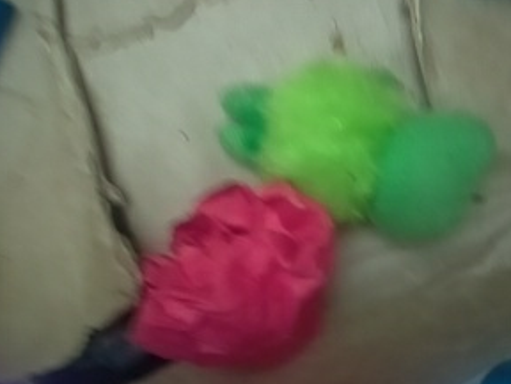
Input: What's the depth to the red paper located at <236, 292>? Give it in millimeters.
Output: 151 millimeters
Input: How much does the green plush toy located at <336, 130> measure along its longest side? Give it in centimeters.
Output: 7.5 centimeters
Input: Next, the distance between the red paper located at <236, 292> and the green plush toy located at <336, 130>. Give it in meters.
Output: 0.051 meters
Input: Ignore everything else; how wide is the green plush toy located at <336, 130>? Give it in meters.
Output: 0.040 meters
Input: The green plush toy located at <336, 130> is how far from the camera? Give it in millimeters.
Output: 159 millimeters
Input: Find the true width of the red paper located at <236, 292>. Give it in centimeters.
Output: 4.8 centimeters
